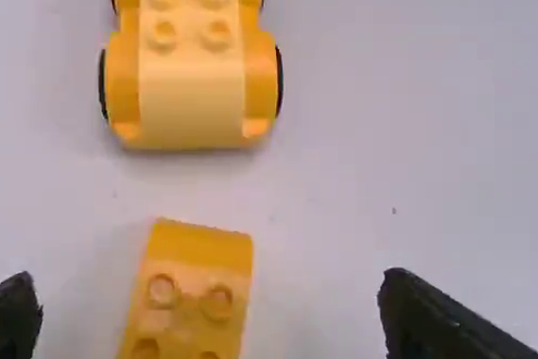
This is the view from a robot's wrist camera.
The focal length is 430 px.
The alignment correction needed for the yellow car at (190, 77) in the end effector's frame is 0.2 inches to the left and 1.3 inches up.
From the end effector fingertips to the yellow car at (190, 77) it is 2.5 inches.
